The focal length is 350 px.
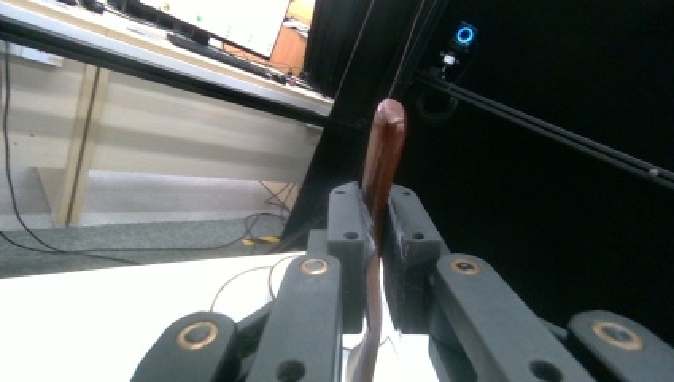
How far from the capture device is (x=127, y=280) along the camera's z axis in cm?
33.9

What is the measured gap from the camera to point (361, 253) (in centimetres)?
7.7

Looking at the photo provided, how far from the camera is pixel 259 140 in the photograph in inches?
67.79

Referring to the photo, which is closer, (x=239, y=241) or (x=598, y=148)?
(x=598, y=148)

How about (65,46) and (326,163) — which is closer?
(65,46)

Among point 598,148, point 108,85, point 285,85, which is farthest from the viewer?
point 285,85

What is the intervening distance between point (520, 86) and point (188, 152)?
1356 mm

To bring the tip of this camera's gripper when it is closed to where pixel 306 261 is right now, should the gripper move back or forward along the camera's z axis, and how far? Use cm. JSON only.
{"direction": "back", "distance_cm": 3.9}

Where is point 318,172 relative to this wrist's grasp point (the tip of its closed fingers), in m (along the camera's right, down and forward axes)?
(-0.082, -0.081, 1.347)

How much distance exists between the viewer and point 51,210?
1316 mm

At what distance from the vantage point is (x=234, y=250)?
165.9cm

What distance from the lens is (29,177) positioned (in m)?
1.425

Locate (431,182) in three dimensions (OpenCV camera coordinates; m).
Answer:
(0.403, -0.034, 1.444)

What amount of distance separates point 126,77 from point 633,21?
1652mm

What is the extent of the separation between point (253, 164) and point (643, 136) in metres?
1.543

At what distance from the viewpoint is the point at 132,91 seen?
3.945 ft

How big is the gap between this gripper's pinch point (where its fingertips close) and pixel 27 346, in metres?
0.291

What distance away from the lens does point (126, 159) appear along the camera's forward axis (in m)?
1.313

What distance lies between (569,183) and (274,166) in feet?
4.435

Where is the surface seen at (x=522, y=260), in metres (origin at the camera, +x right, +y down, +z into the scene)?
(0.650, 0.243, 1.193)

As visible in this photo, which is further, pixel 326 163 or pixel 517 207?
pixel 326 163

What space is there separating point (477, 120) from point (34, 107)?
149.5 cm

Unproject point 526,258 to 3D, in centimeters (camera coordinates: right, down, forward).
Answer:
(66.2, 23.6, 118.3)

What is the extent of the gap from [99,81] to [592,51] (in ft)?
5.330

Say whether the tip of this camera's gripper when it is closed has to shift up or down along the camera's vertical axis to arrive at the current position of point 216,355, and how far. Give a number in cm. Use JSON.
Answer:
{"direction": "down", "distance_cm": 1.9}

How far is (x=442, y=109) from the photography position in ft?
4.759

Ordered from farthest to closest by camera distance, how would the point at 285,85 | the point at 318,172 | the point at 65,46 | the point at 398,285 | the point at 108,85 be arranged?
the point at 285,85 > the point at 318,172 > the point at 108,85 > the point at 65,46 > the point at 398,285
